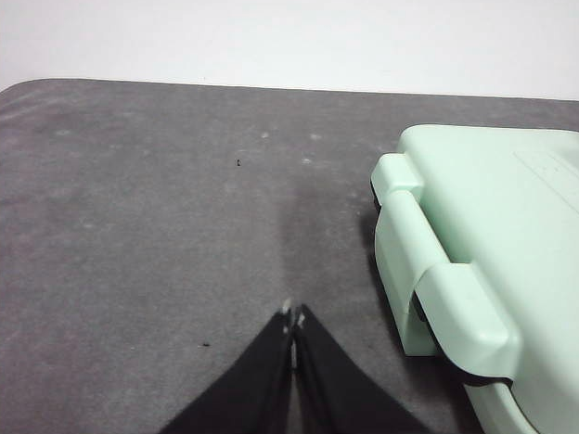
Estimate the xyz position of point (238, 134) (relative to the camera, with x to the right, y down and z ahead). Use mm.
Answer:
(-63, -102, 524)

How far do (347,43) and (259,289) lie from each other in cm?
50.1

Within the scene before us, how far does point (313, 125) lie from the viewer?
1.843 feet

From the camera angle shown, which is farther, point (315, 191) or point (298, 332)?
point (315, 191)

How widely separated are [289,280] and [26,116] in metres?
0.445

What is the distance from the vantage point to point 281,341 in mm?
96

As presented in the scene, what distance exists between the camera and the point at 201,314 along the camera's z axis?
275mm

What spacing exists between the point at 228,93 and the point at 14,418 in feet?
1.764

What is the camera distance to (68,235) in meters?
0.339

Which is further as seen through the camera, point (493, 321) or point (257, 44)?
point (257, 44)

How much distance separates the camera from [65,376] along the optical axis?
23.4cm

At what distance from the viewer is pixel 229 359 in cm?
24.8

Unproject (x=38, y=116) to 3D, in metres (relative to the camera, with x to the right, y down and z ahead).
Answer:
(-0.320, -0.129, 0.545)

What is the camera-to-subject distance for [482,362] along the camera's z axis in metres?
0.177

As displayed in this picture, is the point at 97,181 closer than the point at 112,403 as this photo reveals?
No

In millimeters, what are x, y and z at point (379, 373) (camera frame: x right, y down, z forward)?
(52, 90, 243)

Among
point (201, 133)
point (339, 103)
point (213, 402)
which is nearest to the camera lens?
point (213, 402)

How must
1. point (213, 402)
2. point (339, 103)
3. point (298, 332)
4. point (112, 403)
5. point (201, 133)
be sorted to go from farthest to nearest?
point (339, 103)
point (201, 133)
point (112, 403)
point (298, 332)
point (213, 402)

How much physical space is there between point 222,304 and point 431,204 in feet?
0.494

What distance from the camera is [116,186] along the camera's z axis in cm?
40.5

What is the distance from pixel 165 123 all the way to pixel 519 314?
0.474 meters

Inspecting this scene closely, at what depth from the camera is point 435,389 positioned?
0.236 m

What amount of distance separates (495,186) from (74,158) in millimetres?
404
